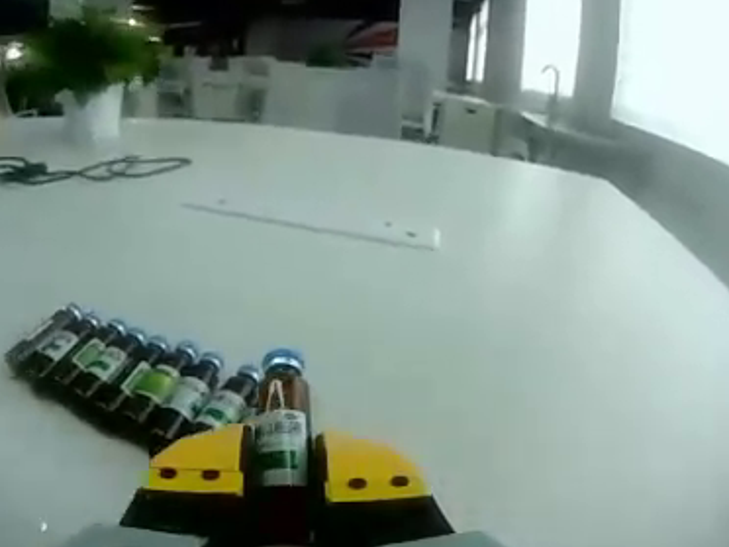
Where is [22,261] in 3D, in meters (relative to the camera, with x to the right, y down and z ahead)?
(-0.328, -0.002, 0.300)

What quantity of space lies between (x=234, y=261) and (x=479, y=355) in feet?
0.74

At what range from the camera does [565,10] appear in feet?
7.85

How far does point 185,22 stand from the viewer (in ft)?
14.21

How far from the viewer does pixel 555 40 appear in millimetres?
2636

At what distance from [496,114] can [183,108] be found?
3233 mm

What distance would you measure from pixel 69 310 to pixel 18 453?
0.382 feet

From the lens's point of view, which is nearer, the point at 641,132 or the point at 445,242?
the point at 445,242

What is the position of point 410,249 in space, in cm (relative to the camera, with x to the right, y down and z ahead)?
(4.8, -2.4, 42.9)

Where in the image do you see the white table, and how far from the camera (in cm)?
(490, 318), 32.6 cm

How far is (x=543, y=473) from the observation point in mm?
194

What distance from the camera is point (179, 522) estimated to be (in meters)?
0.06

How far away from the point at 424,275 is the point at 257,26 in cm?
532.6

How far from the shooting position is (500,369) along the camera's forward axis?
0.892 feet

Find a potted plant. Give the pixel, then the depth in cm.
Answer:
[87,63], 62.1 cm

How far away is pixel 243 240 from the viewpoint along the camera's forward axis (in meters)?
0.40

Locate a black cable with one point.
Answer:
[69, 167]

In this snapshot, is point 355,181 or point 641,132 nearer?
point 355,181

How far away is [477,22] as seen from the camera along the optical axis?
178.51 inches

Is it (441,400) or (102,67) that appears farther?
(102,67)
